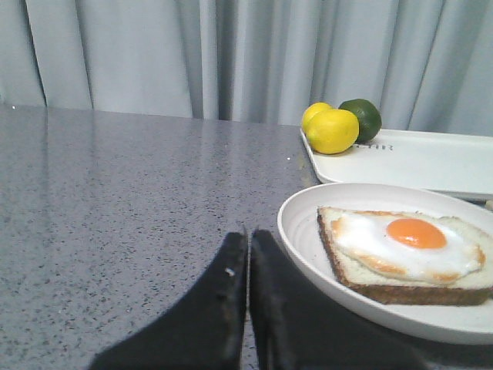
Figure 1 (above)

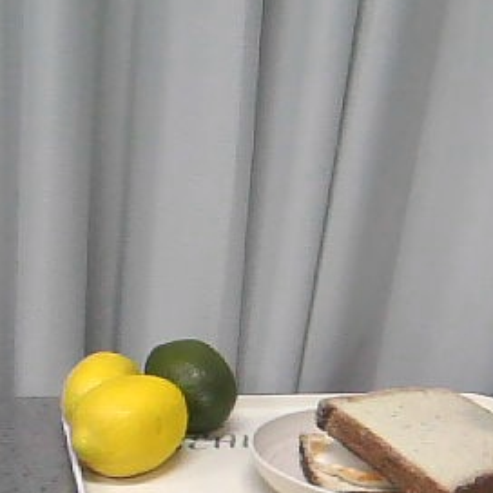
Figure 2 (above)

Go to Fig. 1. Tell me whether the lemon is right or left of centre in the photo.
right
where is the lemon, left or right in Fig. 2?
left
